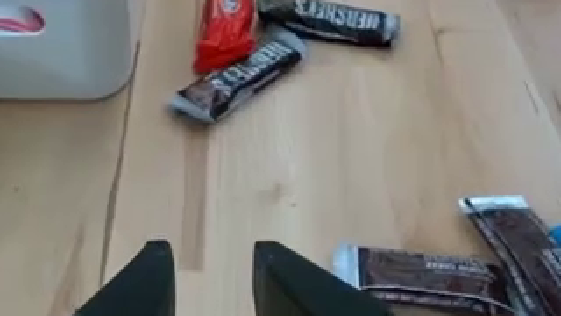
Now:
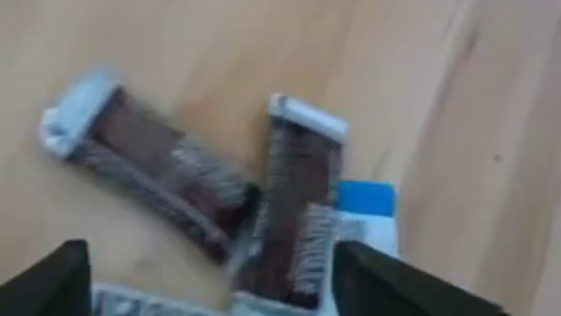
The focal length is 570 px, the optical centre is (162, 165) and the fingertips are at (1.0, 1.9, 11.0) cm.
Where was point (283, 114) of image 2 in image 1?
[474, 209]
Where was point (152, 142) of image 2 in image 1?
[407, 266]
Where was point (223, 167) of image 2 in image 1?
[463, 260]
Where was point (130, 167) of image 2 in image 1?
[407, 287]
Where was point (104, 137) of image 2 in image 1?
[373, 279]
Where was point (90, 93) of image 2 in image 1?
[347, 259]
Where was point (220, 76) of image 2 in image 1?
[414, 211]
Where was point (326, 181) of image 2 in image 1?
[541, 233]
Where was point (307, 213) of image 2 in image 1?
[546, 257]
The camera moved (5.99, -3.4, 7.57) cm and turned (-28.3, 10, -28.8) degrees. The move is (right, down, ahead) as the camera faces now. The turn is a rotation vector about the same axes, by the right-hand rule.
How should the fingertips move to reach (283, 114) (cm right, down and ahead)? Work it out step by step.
In image 1: (474, 209)
Lens distortion: small
With the camera's turn undone = (474, 209) rotated by (28.3, -10, 28.8) degrees = (375, 54)
Shift in x = 375 - 283 = 92 px
Pixels from centre = 375 - 162 = 213 px
Depth = (focal length × move right - pixels from centre × move ahead) / shift = (570 × 5.99 - 213 × 7.57) / 92 = (3414.3 - 1612.41) / 92 = 1801.89 / 92 = 19.6 cm
Right of the camera = (x - centre x) × depth / focal length = (283 - 162) × 19.6 / 570 = 4.2 cm
Down from the camera = (y - centre y) × depth / focal length = (114 - 165) × 19.6 / 570 = -1.8 cm
Offset = (right, down, depth) - fingertips = (4.2, -1.8, 19.6) - (1.0, 1.9, 11.0) = (3.2, -3.7, 8.6) cm
Between the fingers? no
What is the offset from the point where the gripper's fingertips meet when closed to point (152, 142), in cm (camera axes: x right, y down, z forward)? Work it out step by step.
In image 1: (407, 266)
Lens distortion: small
With the camera's turn undone = (407, 266) rotated by (28.3, -10, 28.8) degrees = (292, 69)
Shift in x = 292 - 152 = 140 px
Pixels from centre = 292 - 162 = 130 px
Depth = (focal length × move right - pixels from centre × move ahead) / shift = (570 × 5.99 - 130 × 7.57) / 140 = (3414.3 - 984.1) / 140 = 2430.2 / 140 = 17.4 cm
Right of the camera = (x - centre x) × depth / focal length = (152 - 162) × 17.4 / 570 = -0.3 cm
Down from the camera = (y - centre y) × depth / focal length = (142 - 165) × 17.4 / 570 = -0.7 cm
Offset = (right, down, depth) - fingertips = (-0.3, -0.7, 17.4) - (1.0, 1.9, 11.0) = (-1.3, -2.6, 6.4) cm
Between the fingers? no
